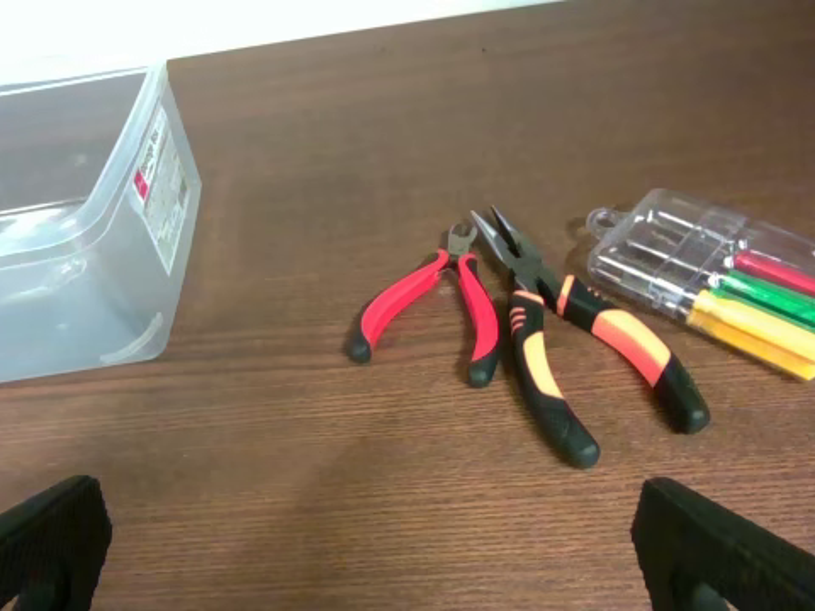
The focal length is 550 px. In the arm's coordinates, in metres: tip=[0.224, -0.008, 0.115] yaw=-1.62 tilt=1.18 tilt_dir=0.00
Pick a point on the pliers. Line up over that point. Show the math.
Pliers: pixel (545, 291)
Where the gripper would land: below the image
Error right in the image ≈ 0.075 m
Error up in the image ≈ 0.157 m
Image right, in the arm's axes = (cos(yaw), sin(yaw)) = (cos(-1.62), sin(-1.62)) = (-0.049, -0.999)
Image up, in the arm's axes = (-sin(yaw), cos(yaw)) = (0.999, -0.049)
Move = error right × image right + error up × image up = 0.075 × (-0.049, -0.999) + 0.157 × (0.999, -0.049) = (0.153, -0.083) m
New position = tip + move = (0.224, -0.008) + (0.153, -0.083) = (0.377, -0.091) m
Distance to move = √(0.153² + (-0.083)²) = 0.174 m
Lined up already (within 0.02 m)? 0.174 ≥ 0.02, so no
